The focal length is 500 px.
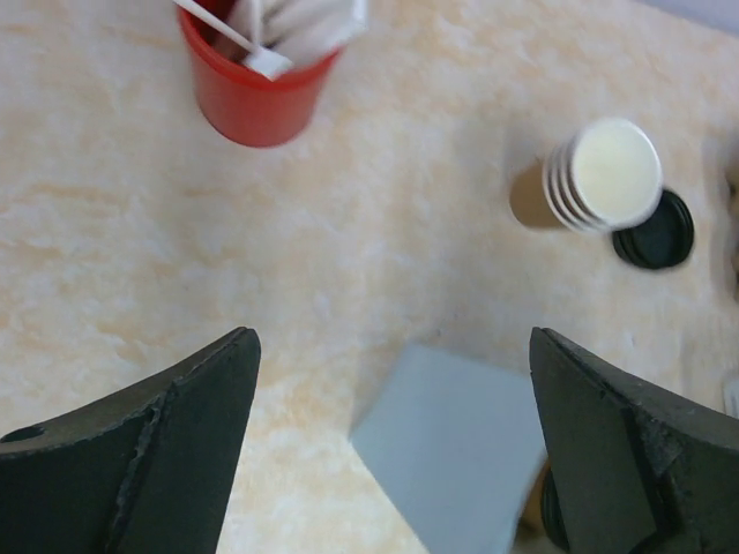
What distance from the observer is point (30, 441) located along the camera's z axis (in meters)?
0.071

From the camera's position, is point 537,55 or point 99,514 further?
point 537,55

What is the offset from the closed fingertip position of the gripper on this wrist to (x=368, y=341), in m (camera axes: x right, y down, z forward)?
(-0.007, 0.042, 0.326)

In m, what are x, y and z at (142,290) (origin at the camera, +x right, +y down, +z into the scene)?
(-0.190, 0.011, 0.427)

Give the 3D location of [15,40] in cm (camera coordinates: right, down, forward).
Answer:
(-28.3, -18.9, 41.0)

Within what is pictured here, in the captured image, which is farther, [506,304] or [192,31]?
[506,304]

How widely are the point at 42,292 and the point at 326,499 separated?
29.8cm

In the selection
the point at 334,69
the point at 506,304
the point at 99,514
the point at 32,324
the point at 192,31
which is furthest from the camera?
the point at 506,304

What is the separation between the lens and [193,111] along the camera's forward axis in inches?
17.41

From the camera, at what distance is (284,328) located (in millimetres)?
456

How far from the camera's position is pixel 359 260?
1.560 ft

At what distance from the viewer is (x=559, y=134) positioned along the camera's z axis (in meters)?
0.537

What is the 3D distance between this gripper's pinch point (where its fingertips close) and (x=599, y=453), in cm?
6.7

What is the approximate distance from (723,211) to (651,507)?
0.661 meters

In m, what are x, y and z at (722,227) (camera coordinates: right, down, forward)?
(0.438, -0.061, 0.593)

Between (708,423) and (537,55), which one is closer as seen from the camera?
(708,423)

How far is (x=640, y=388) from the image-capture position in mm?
95

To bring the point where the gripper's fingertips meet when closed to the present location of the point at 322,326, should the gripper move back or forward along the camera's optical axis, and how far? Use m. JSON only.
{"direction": "forward", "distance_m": 0.316}

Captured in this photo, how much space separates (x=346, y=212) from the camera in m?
0.474

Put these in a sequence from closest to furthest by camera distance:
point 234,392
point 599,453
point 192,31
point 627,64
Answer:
point 599,453 < point 234,392 < point 192,31 < point 627,64

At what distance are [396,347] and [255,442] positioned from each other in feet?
0.504

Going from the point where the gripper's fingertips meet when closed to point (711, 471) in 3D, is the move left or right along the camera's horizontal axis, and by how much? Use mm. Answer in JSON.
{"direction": "right", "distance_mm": 38}

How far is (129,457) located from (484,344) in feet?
1.495

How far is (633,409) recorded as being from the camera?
8.4 cm

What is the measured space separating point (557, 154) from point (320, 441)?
13.06 inches

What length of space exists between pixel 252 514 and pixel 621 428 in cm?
42.8

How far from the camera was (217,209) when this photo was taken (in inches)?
17.51
